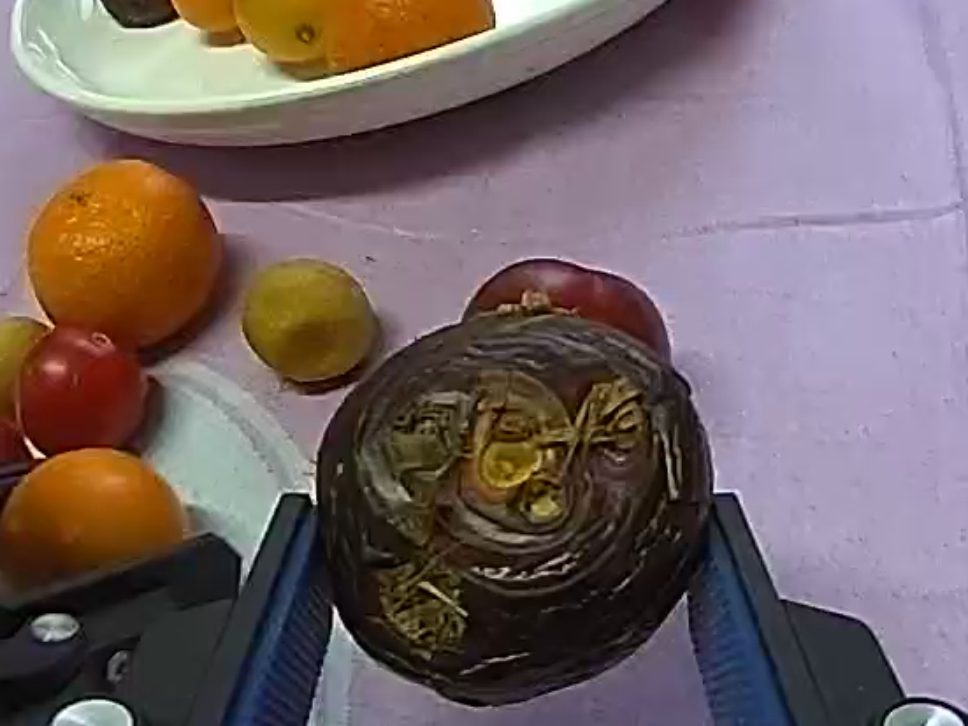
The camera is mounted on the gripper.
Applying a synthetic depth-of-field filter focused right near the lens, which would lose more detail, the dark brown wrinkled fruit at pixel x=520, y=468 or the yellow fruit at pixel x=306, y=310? the yellow fruit
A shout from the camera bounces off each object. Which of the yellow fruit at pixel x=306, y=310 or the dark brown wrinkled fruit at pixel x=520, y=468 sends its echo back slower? the yellow fruit
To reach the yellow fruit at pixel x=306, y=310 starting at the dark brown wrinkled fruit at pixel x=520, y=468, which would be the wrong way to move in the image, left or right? right
